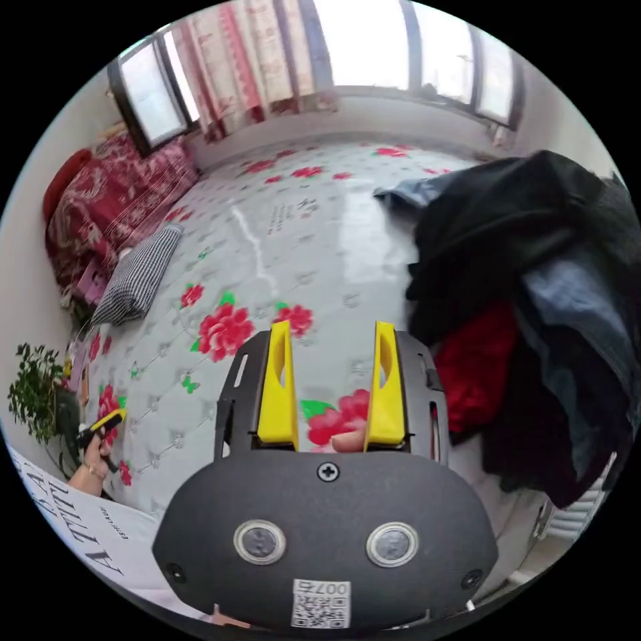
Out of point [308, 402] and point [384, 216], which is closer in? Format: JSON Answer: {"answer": "point [308, 402]"}
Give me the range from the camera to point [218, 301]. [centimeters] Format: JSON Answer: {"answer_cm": 45.1}
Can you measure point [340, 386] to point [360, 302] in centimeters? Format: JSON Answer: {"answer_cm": 17.8}
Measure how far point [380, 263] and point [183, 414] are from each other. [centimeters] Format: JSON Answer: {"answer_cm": 59.3}
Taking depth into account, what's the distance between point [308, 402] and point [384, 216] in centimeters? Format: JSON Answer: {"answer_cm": 56.2}
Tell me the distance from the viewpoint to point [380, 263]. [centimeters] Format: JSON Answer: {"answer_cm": 43.2}
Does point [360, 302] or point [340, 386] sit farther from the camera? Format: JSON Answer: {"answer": "point [360, 302]"}
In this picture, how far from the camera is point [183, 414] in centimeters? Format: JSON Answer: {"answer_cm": 33.3}
